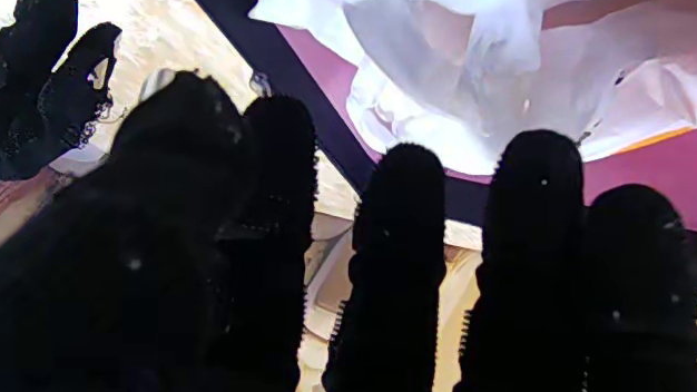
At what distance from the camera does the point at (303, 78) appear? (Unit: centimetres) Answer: roughly 19.8 centimetres
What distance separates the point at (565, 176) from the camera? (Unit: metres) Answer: roughly 0.115 metres
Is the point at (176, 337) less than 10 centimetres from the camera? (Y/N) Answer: Y
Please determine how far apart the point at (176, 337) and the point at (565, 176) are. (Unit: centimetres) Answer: roughly 7.9 centimetres
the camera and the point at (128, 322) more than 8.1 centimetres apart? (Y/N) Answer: N
